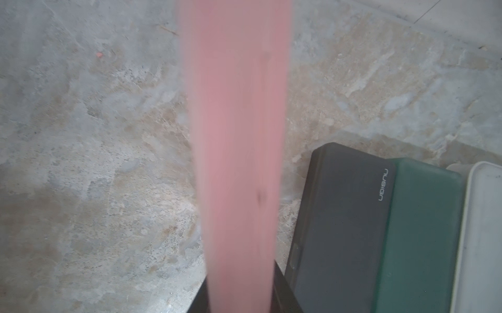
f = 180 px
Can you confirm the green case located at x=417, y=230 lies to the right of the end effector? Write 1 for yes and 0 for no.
1
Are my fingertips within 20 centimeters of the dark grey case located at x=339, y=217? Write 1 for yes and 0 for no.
1
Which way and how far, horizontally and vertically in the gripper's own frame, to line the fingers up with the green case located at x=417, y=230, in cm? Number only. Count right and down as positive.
(15.1, 2.8)
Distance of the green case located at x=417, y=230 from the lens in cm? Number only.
15.2
